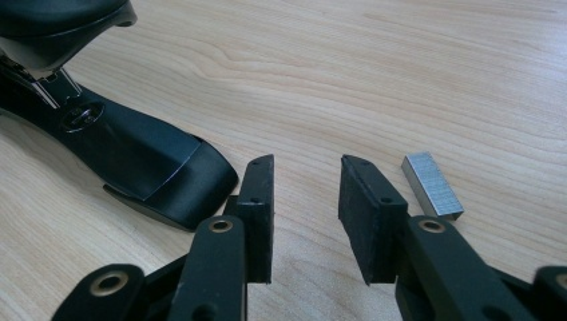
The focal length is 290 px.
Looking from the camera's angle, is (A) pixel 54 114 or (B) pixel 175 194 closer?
(B) pixel 175 194

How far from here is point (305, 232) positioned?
0.139 metres

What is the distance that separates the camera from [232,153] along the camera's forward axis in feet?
0.565

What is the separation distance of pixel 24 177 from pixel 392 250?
0.209 metres

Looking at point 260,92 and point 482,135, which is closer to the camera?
point 482,135

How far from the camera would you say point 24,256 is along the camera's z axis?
0.142 meters

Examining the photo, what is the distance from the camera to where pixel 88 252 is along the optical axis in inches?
5.53

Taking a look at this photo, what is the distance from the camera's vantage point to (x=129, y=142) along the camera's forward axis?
164 millimetres

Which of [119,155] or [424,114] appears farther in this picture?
[424,114]

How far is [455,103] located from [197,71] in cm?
18.5

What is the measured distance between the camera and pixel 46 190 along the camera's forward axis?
0.165m

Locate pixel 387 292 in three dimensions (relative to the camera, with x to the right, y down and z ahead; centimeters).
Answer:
(4.3, 5.5, 11.9)

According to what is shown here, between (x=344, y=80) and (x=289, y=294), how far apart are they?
146 millimetres

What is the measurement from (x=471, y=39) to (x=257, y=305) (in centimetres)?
24.4

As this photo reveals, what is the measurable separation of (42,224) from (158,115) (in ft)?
0.293

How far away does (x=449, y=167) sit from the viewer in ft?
0.506

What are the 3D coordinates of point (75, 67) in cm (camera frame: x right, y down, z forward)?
(-17.6, -7.9, 24.5)

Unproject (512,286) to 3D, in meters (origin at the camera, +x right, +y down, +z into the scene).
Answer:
(0.047, 0.026, 0.059)

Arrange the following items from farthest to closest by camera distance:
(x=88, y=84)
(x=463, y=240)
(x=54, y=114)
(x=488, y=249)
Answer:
(x=88, y=84), (x=54, y=114), (x=488, y=249), (x=463, y=240)

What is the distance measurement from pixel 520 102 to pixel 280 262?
0.177 metres

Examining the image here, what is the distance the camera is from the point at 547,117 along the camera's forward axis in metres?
0.170

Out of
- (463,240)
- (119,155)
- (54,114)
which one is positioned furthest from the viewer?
(54,114)

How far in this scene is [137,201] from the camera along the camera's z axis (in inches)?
5.56
